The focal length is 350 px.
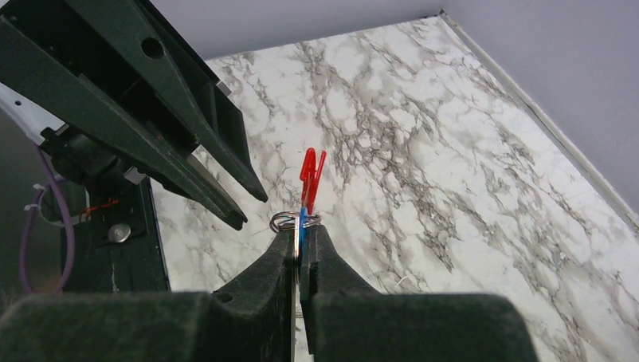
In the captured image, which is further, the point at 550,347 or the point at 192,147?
the point at 550,347

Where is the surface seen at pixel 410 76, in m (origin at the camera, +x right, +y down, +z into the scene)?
(0.187, -0.215, 0.711)

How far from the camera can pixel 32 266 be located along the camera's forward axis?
45.6 centimetres

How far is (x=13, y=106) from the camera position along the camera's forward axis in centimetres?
37.8

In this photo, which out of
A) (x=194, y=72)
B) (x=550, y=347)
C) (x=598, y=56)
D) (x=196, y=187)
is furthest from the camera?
(x=598, y=56)

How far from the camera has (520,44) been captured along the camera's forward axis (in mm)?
701

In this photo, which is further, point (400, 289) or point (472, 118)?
point (472, 118)

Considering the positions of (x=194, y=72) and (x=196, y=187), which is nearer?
(x=196, y=187)

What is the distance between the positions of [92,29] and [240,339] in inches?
6.13

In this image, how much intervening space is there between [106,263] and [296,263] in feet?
1.53

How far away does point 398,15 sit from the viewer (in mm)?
842

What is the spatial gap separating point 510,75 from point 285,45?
486 millimetres

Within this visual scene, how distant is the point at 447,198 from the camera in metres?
0.56

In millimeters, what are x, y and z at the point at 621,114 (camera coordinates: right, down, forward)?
(499, -110, 566)

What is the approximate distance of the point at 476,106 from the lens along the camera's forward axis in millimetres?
680

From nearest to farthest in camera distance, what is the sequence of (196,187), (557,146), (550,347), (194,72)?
(196,187) < (194,72) < (550,347) < (557,146)

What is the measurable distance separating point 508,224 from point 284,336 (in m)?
0.57

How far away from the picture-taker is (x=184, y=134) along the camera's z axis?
7.64 inches

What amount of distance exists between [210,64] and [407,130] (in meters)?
0.41

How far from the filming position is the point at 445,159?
0.60 m

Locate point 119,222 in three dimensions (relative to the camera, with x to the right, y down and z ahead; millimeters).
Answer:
(-290, 60, 497)

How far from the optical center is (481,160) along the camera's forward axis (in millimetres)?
608

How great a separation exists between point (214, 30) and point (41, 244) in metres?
0.48
